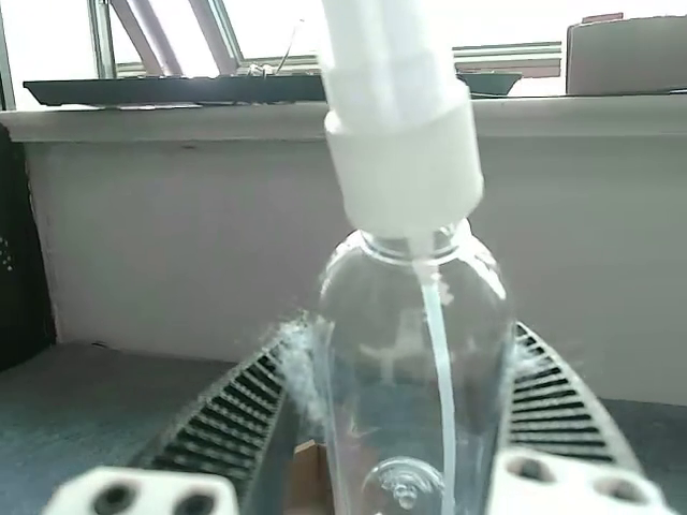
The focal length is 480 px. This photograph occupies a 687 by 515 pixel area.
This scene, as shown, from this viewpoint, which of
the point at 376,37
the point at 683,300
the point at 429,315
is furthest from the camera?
the point at 683,300

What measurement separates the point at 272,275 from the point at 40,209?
0.298 meters

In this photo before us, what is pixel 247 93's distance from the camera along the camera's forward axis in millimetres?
426

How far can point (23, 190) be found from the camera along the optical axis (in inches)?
21.48

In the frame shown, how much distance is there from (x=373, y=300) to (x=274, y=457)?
3.7cm

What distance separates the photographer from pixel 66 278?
592 mm

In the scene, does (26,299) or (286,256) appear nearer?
(286,256)

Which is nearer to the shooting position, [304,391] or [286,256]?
[304,391]

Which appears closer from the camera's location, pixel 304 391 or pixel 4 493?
pixel 304 391

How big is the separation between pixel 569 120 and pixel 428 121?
1.122 ft

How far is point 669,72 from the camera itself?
1.128ft

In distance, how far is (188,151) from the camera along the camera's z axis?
0.499 m

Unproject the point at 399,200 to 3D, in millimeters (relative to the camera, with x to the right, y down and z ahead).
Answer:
(10, -10, 83)

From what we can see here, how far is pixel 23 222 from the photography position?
21.51 inches

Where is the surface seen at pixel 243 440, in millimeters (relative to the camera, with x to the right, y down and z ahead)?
(-19, 35, 93)

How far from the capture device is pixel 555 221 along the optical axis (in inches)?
16.50

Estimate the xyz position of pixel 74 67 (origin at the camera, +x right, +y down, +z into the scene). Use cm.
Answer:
(-35.5, -25.1, 64.1)

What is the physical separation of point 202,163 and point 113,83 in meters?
0.106

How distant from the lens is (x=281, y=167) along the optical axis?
1.559 ft

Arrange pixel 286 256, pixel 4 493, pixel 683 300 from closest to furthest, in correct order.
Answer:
pixel 4 493 < pixel 683 300 < pixel 286 256

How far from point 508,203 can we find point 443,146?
371 millimetres

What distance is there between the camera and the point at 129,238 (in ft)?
1.801

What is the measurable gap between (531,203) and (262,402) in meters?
0.374
